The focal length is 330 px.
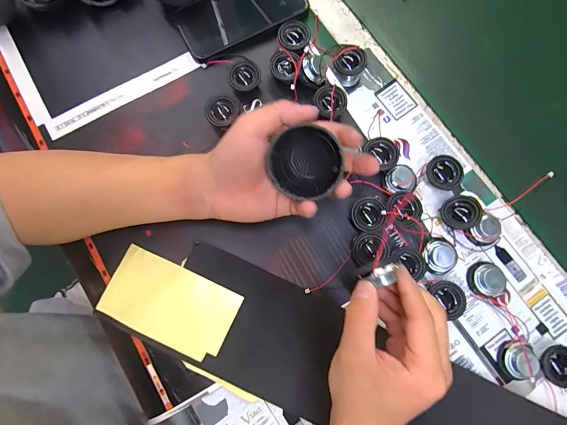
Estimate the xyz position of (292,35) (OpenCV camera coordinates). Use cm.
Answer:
(1.0, -20.2, 38.1)

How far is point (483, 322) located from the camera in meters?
0.33

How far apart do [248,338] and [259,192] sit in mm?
150

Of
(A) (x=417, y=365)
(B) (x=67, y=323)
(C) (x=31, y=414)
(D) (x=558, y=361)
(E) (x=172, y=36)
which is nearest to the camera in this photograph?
(A) (x=417, y=365)

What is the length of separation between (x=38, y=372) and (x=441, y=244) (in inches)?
15.38

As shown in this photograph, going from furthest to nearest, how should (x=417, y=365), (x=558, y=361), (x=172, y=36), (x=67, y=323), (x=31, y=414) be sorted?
(x=172, y=36) > (x=67, y=323) > (x=558, y=361) > (x=31, y=414) > (x=417, y=365)

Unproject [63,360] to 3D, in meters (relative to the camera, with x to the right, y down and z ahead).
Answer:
(-0.214, 0.144, 0.325)

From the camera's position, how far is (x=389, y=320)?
283mm

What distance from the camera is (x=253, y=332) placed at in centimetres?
33.3

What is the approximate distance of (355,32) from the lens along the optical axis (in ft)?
1.30

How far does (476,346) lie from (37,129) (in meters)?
0.52

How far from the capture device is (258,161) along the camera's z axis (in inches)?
10.76

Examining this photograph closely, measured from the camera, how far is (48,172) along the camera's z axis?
29.7 centimetres

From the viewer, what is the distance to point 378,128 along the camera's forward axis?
36.9 cm

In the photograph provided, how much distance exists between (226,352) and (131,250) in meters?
0.14

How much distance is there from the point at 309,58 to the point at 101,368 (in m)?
0.41

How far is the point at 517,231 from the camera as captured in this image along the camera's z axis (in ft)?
1.13

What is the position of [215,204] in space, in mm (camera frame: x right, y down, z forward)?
(-59, -7, 290)

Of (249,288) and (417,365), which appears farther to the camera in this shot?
(249,288)

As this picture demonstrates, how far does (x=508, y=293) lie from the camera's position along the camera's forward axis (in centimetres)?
33.6

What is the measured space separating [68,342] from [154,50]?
0.36m

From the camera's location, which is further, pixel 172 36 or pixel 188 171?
pixel 172 36

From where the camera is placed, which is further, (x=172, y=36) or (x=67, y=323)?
(x=172, y=36)
